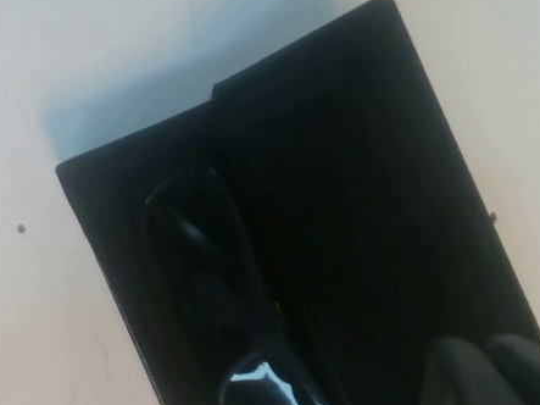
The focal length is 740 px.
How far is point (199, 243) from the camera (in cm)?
27.4
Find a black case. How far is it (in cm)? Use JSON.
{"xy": [329, 142], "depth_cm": 26.3}
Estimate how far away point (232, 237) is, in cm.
27.5
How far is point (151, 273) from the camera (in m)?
0.274
